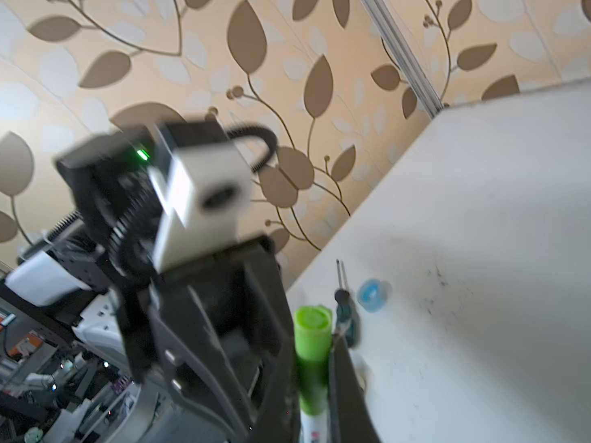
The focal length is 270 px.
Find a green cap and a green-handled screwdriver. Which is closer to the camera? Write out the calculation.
Green cap: pixel (311, 318), depth: about 8.3 cm
Green-handled screwdriver: pixel (346, 321), depth: about 44.2 cm
Comparison: 8.3 < 44.2
Closer to the camera: green cap
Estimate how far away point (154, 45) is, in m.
0.58
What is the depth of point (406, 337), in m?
0.38
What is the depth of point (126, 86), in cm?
57.5
